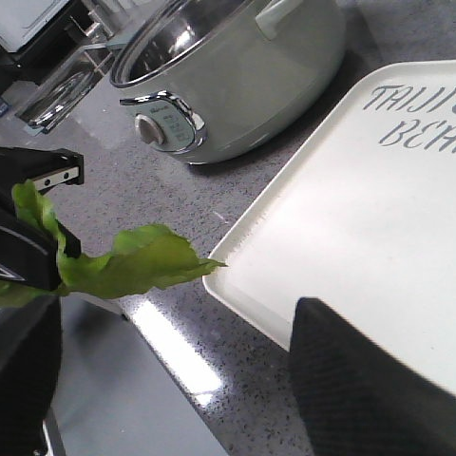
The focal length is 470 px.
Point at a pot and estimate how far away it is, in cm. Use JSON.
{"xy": [214, 75], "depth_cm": 42.2}
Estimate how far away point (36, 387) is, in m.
0.099
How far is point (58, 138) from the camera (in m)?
1.061
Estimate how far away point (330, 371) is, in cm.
9.5
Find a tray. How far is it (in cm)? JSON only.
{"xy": [366, 225], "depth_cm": 33.9}
